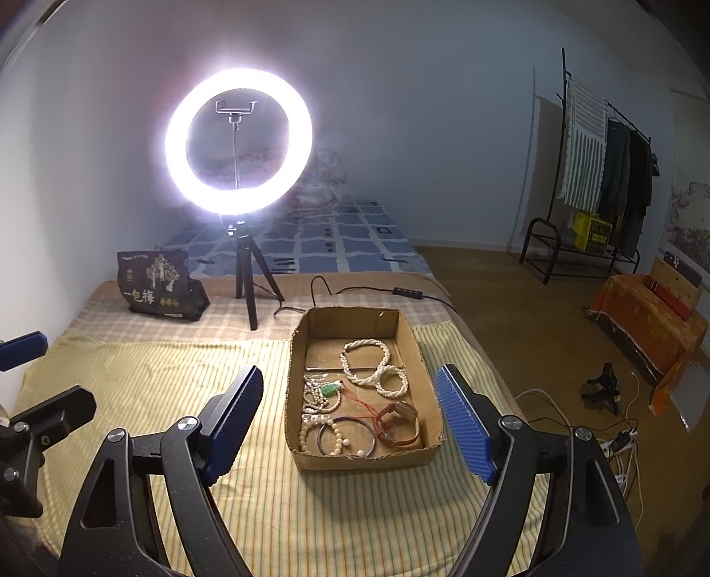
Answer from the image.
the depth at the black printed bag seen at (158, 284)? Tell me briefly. 0.477 meters, roughly.
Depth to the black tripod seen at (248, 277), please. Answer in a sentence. The black tripod seen at (248, 277) sits about 0.498 meters away.
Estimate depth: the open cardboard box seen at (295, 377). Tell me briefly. Roughly 0.350 meters.
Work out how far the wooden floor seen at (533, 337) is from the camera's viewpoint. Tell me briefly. About 1.024 meters.
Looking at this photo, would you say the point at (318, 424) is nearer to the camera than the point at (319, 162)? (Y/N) Y
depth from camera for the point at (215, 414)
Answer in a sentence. It's roughly 0.078 meters from the lens.
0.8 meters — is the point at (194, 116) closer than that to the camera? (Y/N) Y
